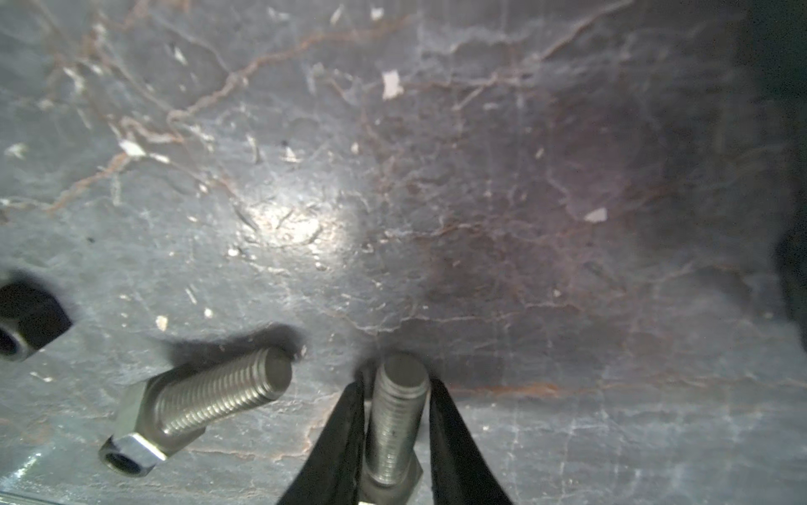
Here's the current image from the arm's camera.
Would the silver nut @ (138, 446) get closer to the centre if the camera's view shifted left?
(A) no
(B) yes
(B) yes
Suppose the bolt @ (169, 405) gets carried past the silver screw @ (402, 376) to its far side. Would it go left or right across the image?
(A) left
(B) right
(B) right
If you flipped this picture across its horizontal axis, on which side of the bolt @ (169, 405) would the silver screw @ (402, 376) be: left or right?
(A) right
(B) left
(A) right
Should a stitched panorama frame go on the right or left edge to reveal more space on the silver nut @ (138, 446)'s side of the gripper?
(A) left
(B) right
(A) left
